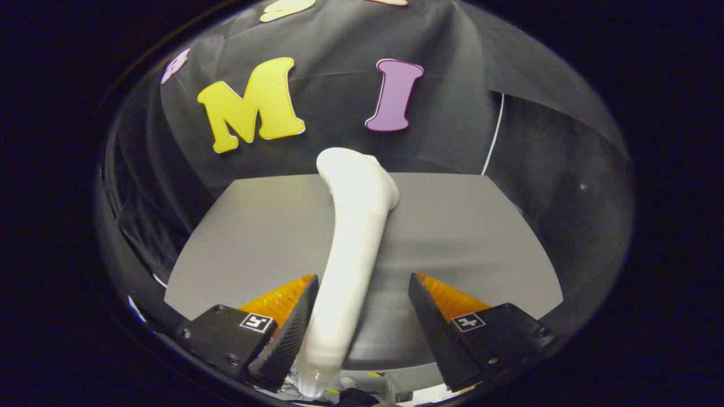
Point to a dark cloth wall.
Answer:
(141, 226)

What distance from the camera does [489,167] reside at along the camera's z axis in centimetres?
56.1

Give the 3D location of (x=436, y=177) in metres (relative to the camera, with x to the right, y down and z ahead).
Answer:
(0.113, -0.053, 0.276)

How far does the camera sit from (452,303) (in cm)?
8.9

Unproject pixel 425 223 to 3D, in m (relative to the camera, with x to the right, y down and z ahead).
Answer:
(0.066, 0.021, 0.197)

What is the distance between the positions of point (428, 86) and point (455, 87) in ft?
0.302

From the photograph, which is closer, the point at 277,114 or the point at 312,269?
the point at 312,269

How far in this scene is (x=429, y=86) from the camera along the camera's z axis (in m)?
0.427

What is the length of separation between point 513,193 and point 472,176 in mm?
357

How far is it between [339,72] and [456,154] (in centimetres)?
50.2

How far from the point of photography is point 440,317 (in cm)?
7.8

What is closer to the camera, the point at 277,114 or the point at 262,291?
the point at 262,291

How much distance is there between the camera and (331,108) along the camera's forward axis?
18.13 inches

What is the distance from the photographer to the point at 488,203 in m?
0.220

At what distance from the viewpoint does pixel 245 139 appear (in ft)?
1.459

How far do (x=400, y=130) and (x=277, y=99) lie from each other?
414 mm

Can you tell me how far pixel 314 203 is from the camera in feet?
0.751

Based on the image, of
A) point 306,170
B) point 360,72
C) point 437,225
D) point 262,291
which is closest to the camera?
point 262,291
